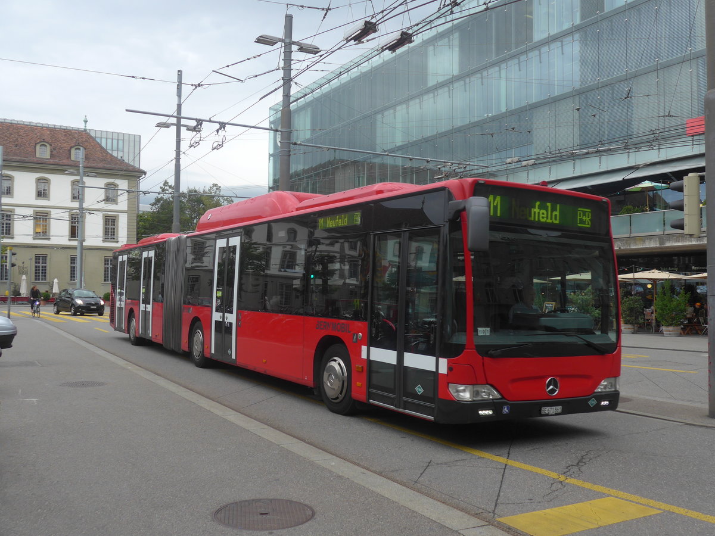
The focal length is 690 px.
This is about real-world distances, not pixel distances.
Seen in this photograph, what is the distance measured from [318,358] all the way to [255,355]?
228 cm

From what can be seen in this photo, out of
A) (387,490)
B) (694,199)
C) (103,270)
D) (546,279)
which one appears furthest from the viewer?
(103,270)

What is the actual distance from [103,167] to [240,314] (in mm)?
61517

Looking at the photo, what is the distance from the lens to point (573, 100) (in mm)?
32156

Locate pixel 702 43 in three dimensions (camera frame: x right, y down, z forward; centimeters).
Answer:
(1365, -887, 2730)

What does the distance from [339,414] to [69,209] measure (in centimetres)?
6405

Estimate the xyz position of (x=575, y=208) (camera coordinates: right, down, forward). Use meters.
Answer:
(2.47, -0.68, 7.83)

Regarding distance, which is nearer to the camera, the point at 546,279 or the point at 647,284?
the point at 546,279

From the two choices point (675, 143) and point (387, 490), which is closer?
point (387, 490)

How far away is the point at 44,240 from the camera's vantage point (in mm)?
66500

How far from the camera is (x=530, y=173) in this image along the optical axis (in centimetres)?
3484

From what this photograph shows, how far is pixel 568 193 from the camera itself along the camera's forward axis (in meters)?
7.78

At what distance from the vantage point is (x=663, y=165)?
1142 inches

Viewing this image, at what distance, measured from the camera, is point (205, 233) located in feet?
46.6

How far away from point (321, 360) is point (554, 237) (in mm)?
3656

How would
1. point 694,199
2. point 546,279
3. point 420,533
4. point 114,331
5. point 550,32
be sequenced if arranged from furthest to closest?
point 550,32 > point 114,331 > point 694,199 > point 546,279 > point 420,533

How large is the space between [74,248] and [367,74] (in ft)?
130

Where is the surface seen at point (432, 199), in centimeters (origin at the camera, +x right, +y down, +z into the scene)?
(81, -74, 742)

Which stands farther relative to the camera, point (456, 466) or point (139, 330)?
point (139, 330)

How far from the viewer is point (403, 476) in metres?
6.09

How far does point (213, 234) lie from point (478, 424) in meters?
7.26

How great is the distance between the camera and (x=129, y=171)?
69188mm

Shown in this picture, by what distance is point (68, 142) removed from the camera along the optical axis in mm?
69438
